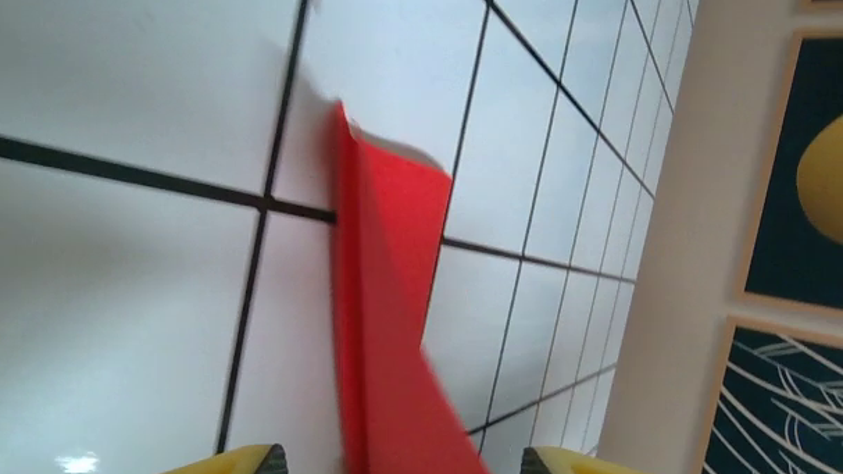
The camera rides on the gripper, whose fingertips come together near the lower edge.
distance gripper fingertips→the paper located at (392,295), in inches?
3.2 inches

